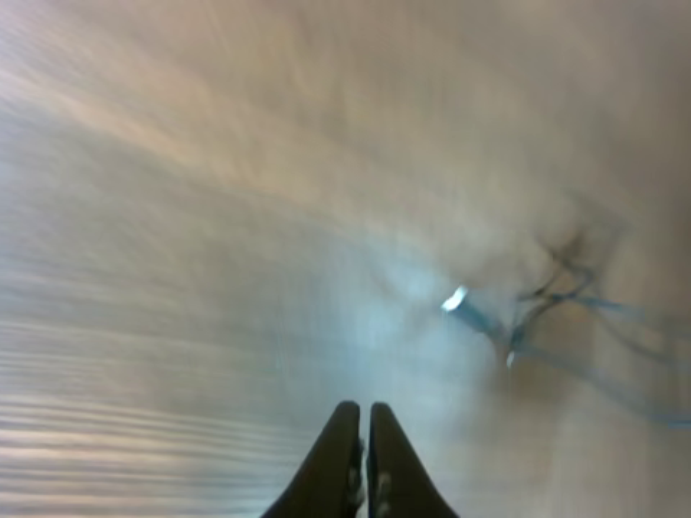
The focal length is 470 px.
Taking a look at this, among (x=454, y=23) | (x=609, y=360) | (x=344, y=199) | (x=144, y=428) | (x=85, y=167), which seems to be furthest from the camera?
(x=609, y=360)

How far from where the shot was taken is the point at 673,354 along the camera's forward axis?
0.548 meters

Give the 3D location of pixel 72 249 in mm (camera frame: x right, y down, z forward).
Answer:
(-118, -4, 208)

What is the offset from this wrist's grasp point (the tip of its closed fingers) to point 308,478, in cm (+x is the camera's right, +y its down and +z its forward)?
(-0.9, -0.5, -3.2)

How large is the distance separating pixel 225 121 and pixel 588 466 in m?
0.489

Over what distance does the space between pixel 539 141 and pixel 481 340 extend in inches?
6.39

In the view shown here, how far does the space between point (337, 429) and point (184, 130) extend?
18.7cm

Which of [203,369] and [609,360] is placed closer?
[203,369]

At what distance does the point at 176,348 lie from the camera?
0.237m

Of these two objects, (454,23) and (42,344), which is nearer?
(42,344)

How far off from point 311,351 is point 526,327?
20.1 centimetres

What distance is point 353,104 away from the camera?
270mm

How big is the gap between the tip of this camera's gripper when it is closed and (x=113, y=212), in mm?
170

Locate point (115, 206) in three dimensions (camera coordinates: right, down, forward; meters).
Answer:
(-0.103, -0.024, 0.214)

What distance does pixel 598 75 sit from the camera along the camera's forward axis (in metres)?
0.387

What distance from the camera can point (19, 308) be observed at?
0.201 m

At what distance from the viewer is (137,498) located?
0.238 meters

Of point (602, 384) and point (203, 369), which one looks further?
point (602, 384)

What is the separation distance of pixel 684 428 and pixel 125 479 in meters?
0.685

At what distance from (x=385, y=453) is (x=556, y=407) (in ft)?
1.380

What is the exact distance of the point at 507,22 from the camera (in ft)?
1.063

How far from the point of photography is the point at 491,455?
15.16 inches

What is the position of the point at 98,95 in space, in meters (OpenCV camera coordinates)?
(-0.106, -0.070, 0.205)

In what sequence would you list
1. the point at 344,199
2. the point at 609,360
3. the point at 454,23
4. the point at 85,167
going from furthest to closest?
the point at 609,360, the point at 454,23, the point at 344,199, the point at 85,167

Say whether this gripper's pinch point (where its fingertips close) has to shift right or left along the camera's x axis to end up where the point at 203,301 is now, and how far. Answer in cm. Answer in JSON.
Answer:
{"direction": "left", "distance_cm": 7.6}

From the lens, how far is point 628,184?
1.442ft

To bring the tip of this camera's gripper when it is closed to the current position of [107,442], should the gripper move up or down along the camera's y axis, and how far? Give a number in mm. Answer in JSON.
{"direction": "down", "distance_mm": 53}
